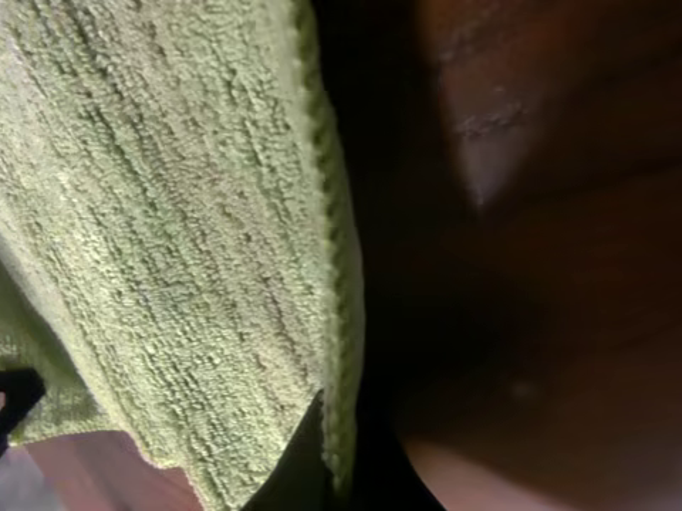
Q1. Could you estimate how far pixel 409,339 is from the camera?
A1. around 7.8 cm

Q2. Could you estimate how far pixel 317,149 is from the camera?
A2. around 6.7 cm

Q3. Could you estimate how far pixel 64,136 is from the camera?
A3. around 12.1 cm

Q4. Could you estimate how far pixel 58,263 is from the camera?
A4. around 15.9 cm

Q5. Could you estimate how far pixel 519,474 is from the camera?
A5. around 7.5 cm

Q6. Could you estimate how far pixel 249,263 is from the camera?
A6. around 9.9 cm

